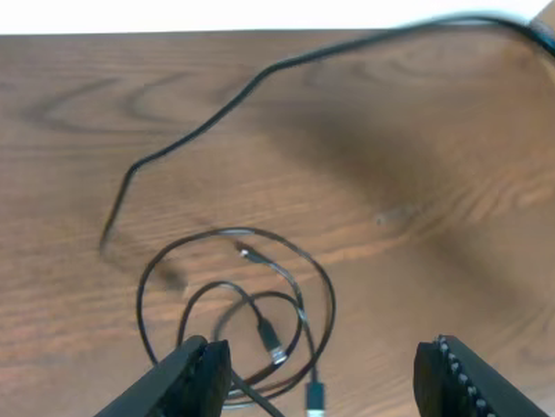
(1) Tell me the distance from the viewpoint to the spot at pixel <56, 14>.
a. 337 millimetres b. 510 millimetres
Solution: b
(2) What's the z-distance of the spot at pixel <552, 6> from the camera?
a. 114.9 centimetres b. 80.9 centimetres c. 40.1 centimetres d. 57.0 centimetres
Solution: b
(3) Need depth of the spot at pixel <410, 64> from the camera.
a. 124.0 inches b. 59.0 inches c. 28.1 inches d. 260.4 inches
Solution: c
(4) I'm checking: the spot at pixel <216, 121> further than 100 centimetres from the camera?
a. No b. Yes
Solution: a
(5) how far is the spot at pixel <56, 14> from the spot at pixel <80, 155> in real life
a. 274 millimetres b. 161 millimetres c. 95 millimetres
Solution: b
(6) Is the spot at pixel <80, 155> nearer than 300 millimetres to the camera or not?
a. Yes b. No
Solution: b
